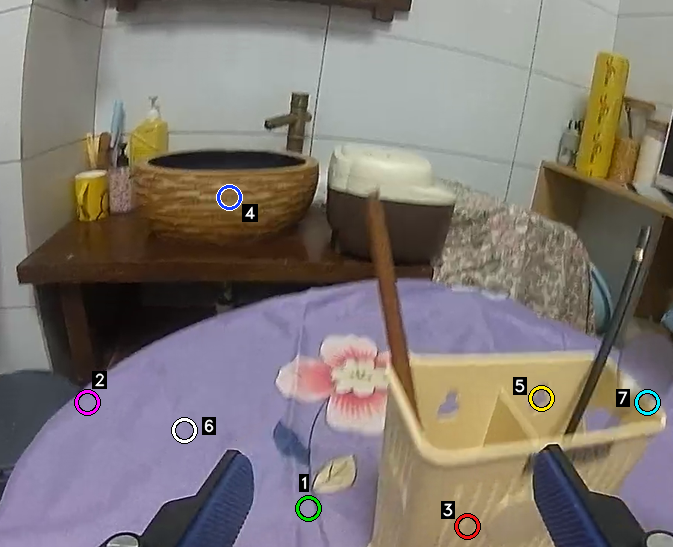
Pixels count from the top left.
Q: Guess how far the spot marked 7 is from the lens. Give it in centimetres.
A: About 19.9 cm.
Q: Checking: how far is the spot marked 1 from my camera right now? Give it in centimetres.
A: About 30.4 cm.
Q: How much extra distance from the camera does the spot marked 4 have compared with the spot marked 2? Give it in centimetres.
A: About 38.5 cm.
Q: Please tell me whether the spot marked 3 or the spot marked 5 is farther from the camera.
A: The spot marked 5.
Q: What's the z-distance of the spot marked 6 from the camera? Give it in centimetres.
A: About 36.9 cm.
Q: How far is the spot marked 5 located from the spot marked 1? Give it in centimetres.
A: About 18.4 cm.
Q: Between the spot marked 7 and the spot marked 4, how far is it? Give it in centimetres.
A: About 69.9 cm.
